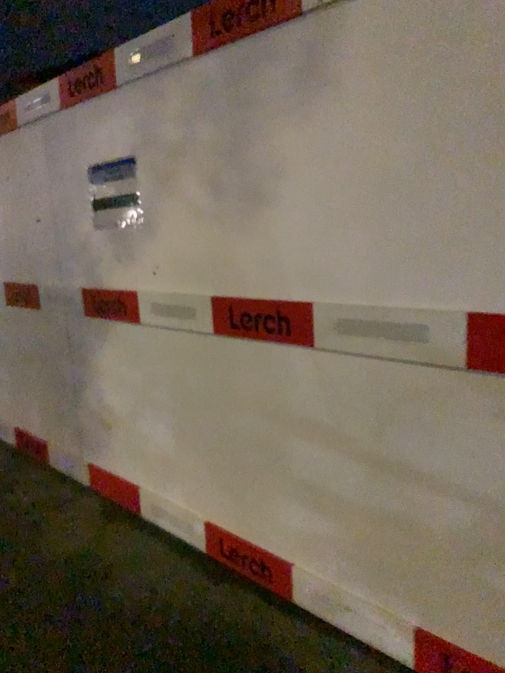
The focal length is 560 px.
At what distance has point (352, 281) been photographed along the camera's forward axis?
1.70 meters

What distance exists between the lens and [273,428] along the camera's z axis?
206cm

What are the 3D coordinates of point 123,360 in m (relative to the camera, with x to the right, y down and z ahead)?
(-0.62, 0.15, 2.74)

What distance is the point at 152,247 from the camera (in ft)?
7.88

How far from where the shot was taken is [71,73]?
2.60 metres

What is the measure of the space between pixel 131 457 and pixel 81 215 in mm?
1232

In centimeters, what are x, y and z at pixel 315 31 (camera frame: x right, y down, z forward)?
(19, -87, 165)

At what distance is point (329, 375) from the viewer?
1829mm

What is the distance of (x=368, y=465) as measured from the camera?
1774mm

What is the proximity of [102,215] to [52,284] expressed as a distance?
2.37ft

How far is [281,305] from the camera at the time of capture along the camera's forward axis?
191 centimetres

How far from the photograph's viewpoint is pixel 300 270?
6.04ft

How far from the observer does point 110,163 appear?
252cm

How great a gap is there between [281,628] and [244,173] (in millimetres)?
1574

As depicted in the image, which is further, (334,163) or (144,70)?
(144,70)

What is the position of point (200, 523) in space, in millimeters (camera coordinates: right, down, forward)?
(-226, 851, 2473)

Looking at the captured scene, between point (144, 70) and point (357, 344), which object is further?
point (144, 70)

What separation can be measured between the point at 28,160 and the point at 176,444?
5.94 ft

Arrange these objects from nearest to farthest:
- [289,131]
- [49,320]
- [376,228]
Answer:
[376,228], [289,131], [49,320]

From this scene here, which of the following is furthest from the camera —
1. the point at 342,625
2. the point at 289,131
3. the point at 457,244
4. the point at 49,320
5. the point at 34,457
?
the point at 34,457

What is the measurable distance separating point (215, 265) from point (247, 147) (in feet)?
1.48

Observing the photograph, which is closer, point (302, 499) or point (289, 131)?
point (289, 131)

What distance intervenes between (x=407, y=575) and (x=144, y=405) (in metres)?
1.42
